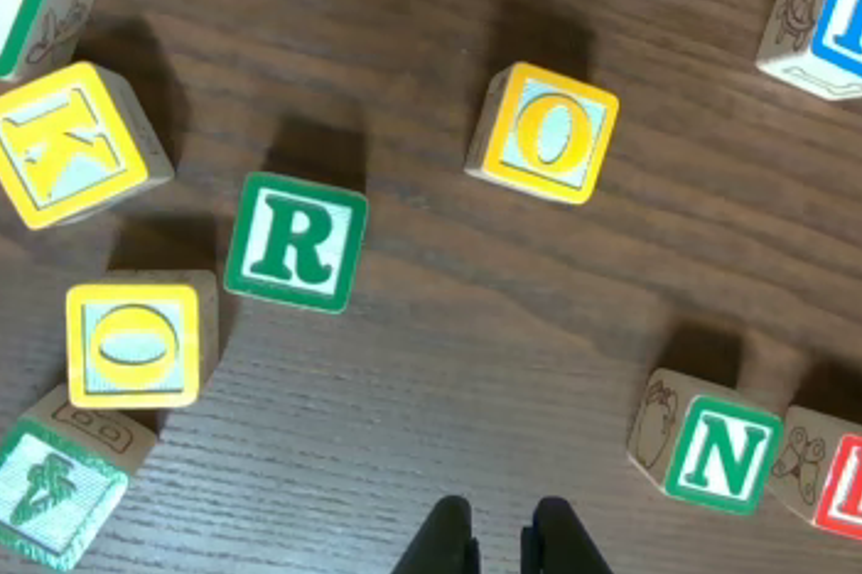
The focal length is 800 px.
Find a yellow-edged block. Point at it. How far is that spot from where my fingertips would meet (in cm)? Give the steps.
Where the fingertips would meet: pixel (486, 543), depth ≈ 9.5 cm
Yellow-edged block: pixel (65, 133), depth ≈ 18.1 cm
Forward = object depth - fingertip depth = 18.1 - 9.5 = 8.6 cm
Right of the fingertips ≈ -9.7 cm
Down from the fingertips ≈ -6.3 cm
Distance = √(forward² + right² + down²) = √(8.6² + (-9.7)² + (-6.3)²) = 14.4 cm
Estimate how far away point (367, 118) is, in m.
0.223
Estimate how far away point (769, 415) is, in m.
0.224
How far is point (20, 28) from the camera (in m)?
0.177
